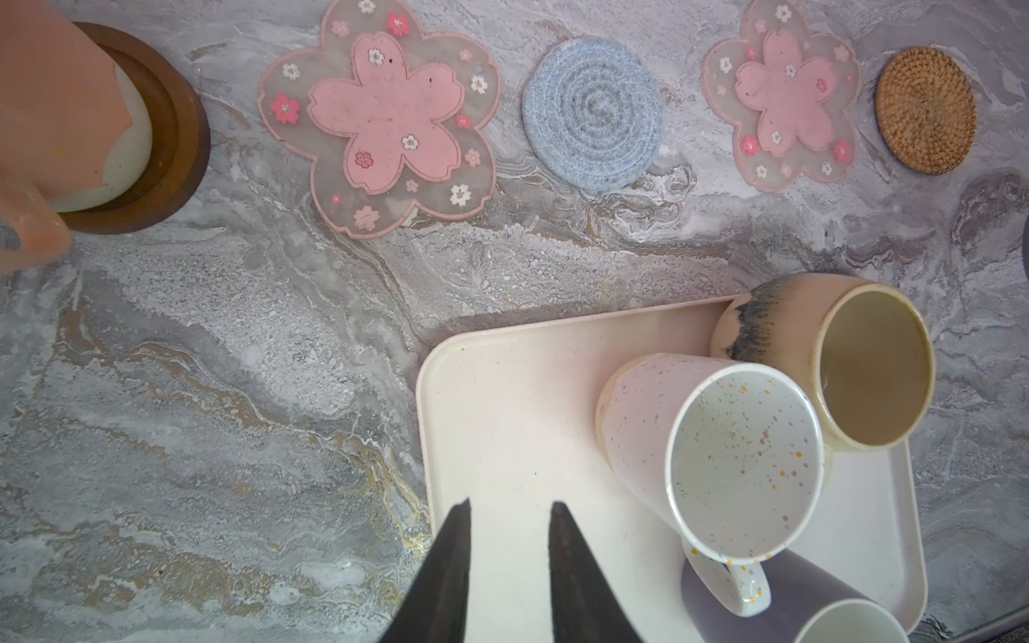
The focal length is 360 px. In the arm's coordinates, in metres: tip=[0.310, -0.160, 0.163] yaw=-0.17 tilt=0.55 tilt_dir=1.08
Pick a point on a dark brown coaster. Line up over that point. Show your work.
Dark brown coaster: at (184, 139)
Where the gripper would land: (464, 410)
Offset right in the picture ≈ -0.163 m
Offset up in the picture ≈ 0.154 m
Picture right, in the arm's axes = (cos(yaw), sin(yaw)) = (cos(-0.17), sin(-0.17)) = (0.986, -0.169)
Picture up, in the arm's axes = (-sin(yaw), cos(yaw)) = (0.169, 0.986)
Move = offset right × picture right + offset up × picture up = -0.163 × (0.986, -0.169) + 0.154 × (0.169, 0.986) = (-0.135, 0.179) m
Goal = tip + move = (0.310, -0.160) + (-0.135, 0.179) = (0.175, 0.019) m
Length of the move = √((-0.135)² + 0.179²) = 0.224 m
Lined up before moving (within 0.02 m)? 0.224 ≥ 0.02, so no
